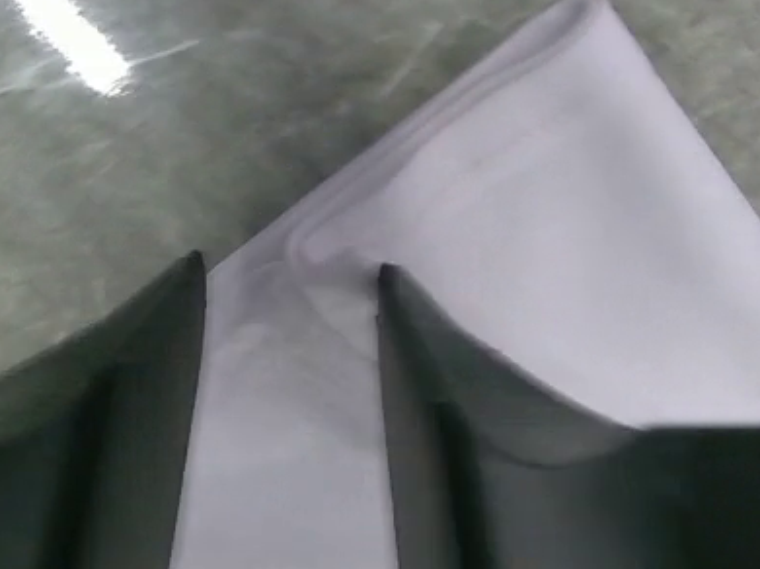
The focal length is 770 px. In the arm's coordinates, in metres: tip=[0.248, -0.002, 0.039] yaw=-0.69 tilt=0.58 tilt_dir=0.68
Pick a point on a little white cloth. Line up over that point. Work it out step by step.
Little white cloth: at (550, 193)
Where the gripper would land: (279, 221)
Error right in the picture ~ 0.065 m
Error up in the picture ~ 0.006 m
Picture right, in the arm's axes = (cos(yaw), sin(yaw)) = (cos(-0.69), sin(-0.69)) = (0.771, -0.637)
Picture up, in the arm's axes = (-sin(yaw), cos(yaw)) = (0.637, 0.771)
Move = error right * picture right + error up * picture up = 0.065 * (0.771, -0.637) + 0.006 * (0.637, 0.771) = (0.054, -0.037) m
Goal = tip + move = (0.248, -0.002) + (0.054, -0.037) = (0.302, -0.039) m
Length of the move = sqrt(0.054**2 + (-0.037)**2) = 0.065 m
Lined up before moving (within 0.02 m)? 0.065 >= 0.02, so no
